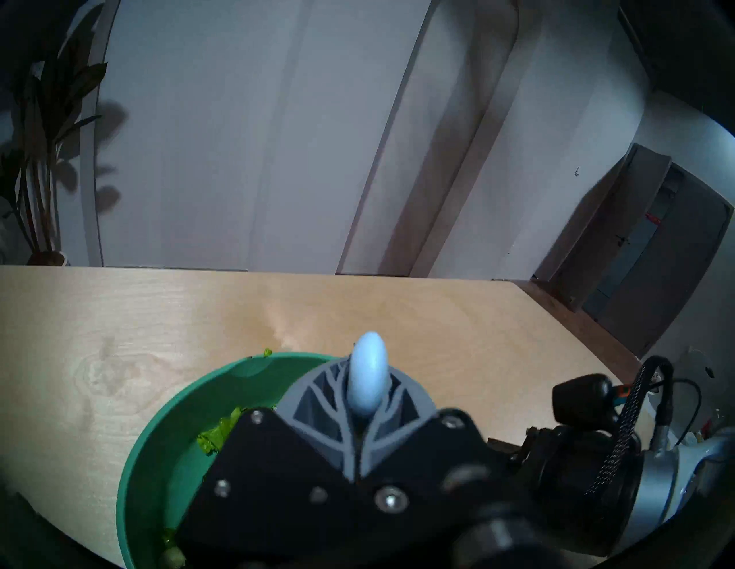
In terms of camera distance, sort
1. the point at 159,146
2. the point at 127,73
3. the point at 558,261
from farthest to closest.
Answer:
the point at 558,261 > the point at 159,146 > the point at 127,73

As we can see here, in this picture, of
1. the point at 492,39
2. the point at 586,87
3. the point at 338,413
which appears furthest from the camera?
the point at 586,87

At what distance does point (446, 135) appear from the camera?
1.73 meters

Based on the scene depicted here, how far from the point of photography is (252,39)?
3.350ft

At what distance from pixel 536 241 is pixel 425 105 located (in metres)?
2.32

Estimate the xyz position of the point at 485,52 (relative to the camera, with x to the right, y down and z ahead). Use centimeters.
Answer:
(76.9, -141.9, 147.4)

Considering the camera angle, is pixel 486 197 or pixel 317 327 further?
pixel 486 197

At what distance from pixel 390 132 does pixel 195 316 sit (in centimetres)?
158.8

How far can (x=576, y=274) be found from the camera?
3.42 metres

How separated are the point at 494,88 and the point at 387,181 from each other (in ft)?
3.18

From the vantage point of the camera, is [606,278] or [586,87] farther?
[606,278]

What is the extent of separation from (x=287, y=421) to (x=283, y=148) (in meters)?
1.35

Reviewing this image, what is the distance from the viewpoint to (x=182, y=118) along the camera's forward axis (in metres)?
1.10

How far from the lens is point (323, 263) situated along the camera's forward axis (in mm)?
1719

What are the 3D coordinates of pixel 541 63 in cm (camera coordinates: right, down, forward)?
(114.8, -139.4, 144.9)

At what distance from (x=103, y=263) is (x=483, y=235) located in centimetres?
254.6

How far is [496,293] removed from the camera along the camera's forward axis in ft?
2.33

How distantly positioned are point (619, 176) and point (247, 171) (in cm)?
426.6

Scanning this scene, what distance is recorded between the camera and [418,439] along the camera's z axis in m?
0.07

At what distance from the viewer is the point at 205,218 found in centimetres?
140.5

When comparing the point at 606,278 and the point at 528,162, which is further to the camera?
the point at 606,278

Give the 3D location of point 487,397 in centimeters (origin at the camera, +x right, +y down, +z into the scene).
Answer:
(18.5, 16.8, 38.8)

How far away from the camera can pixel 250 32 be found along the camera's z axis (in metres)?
1.00
